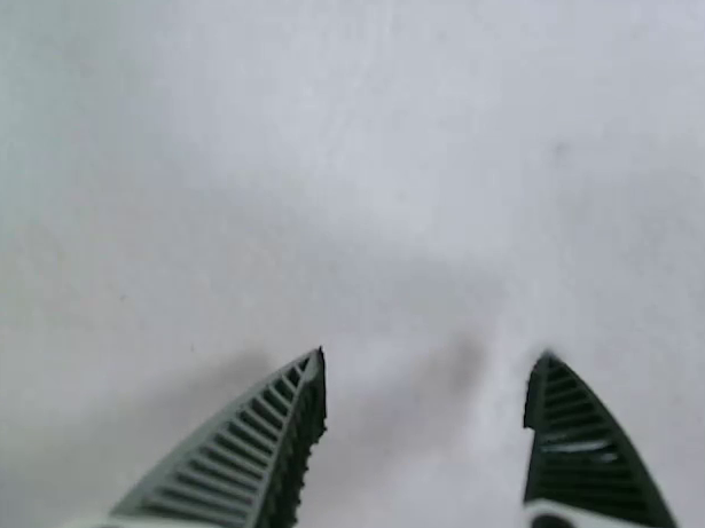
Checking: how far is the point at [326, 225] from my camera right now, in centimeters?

The camera is 14.1 centimetres from the point at [326, 225].

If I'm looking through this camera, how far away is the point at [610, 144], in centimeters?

Close to 14.5 centimetres.

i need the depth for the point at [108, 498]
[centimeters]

13.6 centimetres, roughly.

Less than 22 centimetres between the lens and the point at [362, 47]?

Yes.

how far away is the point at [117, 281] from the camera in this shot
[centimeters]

It's roughly 13.8 centimetres from the lens.

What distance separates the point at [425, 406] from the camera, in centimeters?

14.0 centimetres from the camera.

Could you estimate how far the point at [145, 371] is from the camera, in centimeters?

Estimated at 13.7 centimetres.

